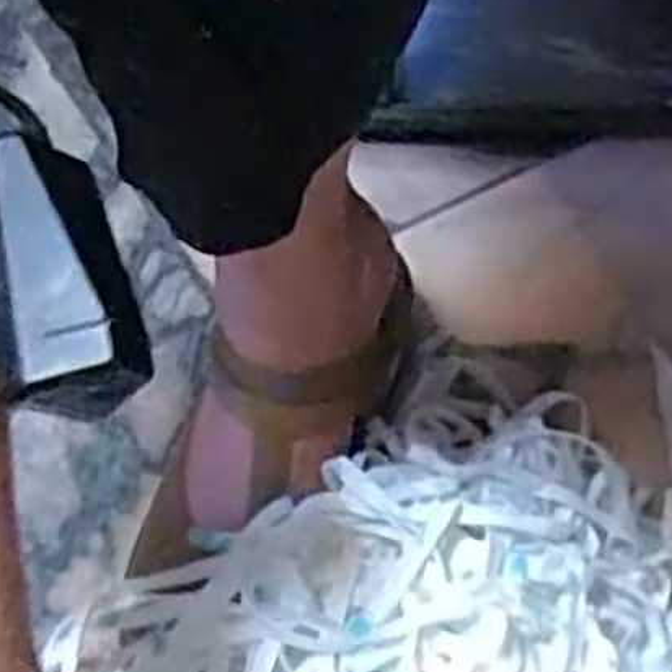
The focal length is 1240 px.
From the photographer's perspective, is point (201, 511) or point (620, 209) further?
point (620, 209)

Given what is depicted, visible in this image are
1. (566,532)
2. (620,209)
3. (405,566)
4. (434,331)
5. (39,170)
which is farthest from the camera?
(620,209)

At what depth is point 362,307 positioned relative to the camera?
21.20 inches

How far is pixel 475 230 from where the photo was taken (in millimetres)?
683

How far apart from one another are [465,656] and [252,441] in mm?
138

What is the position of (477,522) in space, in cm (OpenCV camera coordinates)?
(5.4, 7.1, 47.0)

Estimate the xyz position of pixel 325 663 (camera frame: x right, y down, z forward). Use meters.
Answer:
(-0.003, 0.112, 0.429)

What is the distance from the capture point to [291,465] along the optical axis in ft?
1.689

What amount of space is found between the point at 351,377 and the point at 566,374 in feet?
0.494

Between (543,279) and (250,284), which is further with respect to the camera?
(543,279)

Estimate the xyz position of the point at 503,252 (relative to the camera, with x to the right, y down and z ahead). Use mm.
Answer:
(91, -46, 673)

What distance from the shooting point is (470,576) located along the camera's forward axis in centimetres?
44.9

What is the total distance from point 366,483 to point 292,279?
0.094m

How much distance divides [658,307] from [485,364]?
102 millimetres

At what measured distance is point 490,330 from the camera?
0.643 meters

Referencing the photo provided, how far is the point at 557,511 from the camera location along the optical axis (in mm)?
494

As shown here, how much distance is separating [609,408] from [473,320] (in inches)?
3.36

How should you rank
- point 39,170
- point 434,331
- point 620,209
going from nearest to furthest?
point 39,170, point 434,331, point 620,209

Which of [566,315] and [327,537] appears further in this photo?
[566,315]

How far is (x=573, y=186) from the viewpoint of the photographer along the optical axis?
2.307 feet

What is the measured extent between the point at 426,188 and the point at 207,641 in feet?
1.062

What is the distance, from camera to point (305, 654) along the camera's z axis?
0.437m

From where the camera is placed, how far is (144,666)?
452 mm
